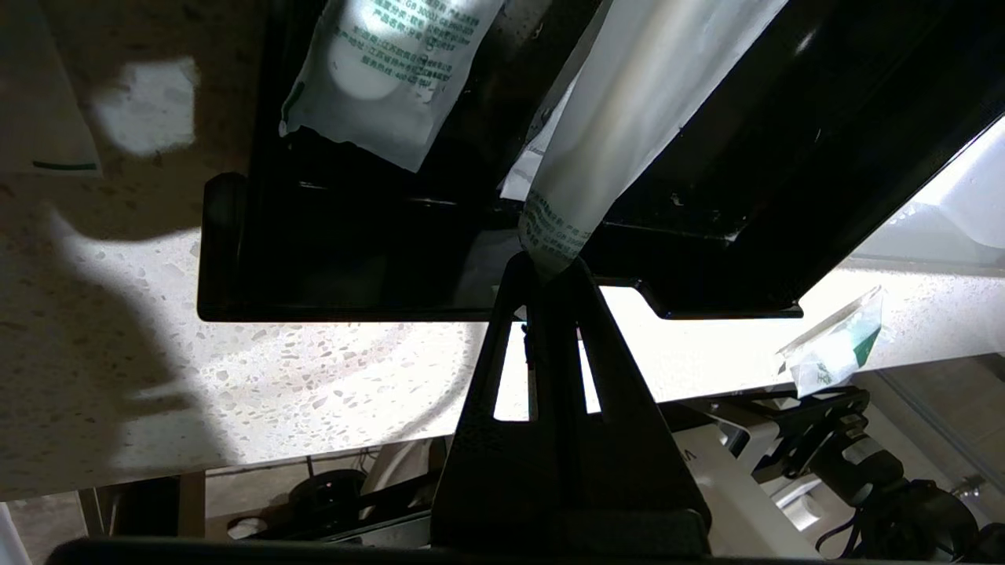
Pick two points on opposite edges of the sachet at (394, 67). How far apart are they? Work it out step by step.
Real size ≈ 3.3 cm
Edges: (313, 34), (458, 94)
Apparent size = √((458 − 313)² + (94 − 34)²) = 157 px
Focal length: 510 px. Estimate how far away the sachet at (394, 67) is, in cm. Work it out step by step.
Depth = focal length × real size ÷ apparent size = 510 × 3.3 ÷ 157 = 10.7 cm
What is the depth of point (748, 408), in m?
0.591
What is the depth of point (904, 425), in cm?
85.9
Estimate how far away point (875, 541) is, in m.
0.603
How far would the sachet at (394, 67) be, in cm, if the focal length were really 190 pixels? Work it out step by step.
Depth = focal length × real size ÷ apparent size = 190 × 3.3 ÷ 157 = 4.0 cm
